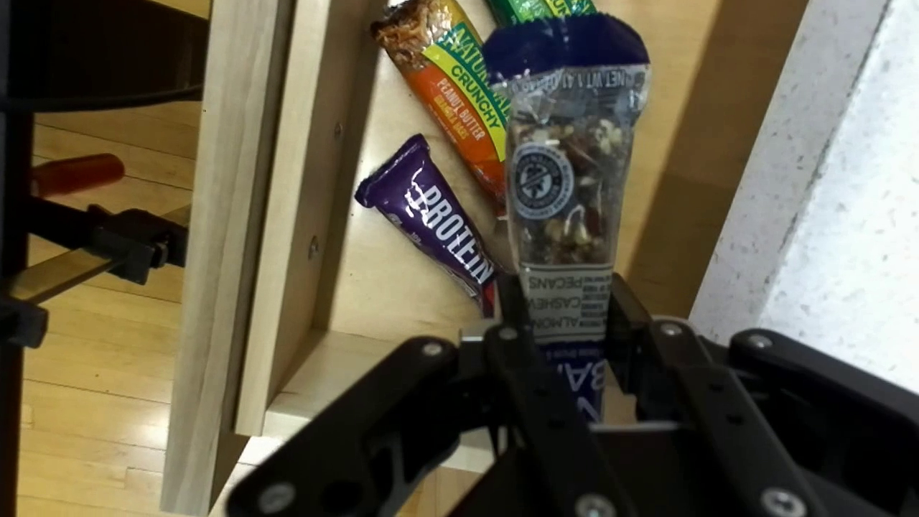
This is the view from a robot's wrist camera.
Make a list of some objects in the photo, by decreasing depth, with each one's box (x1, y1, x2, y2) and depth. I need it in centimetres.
purple protein bar: [355, 134, 495, 317]; 27.8 cm
wooden drawer: [163, 0, 805, 514]; 24.2 cm

